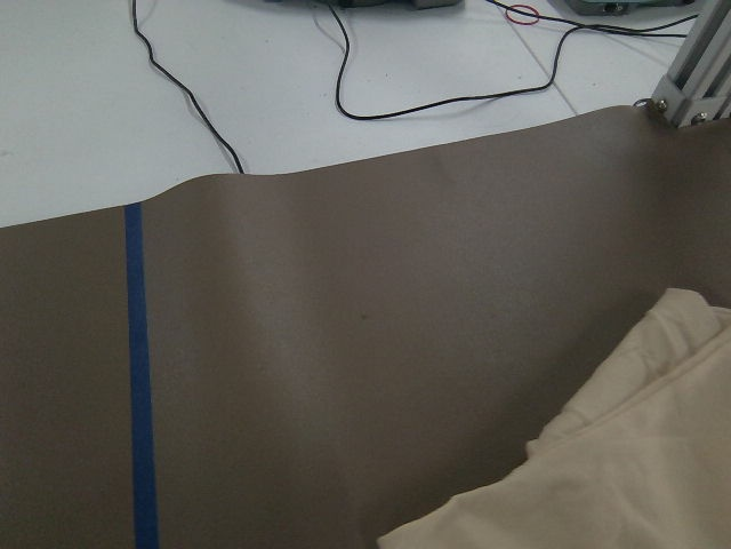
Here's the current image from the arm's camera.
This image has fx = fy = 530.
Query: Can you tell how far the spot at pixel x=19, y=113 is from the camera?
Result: It's 53.7 cm away.
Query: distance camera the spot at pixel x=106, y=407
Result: Depth: 26.3 cm.
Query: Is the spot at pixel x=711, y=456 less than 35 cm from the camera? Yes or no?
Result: Yes.
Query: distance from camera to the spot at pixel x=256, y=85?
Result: I'd estimate 56.5 cm.
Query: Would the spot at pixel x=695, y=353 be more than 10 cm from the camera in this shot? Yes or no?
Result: Yes.
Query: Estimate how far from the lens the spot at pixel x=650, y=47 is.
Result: Estimated at 60.8 cm.
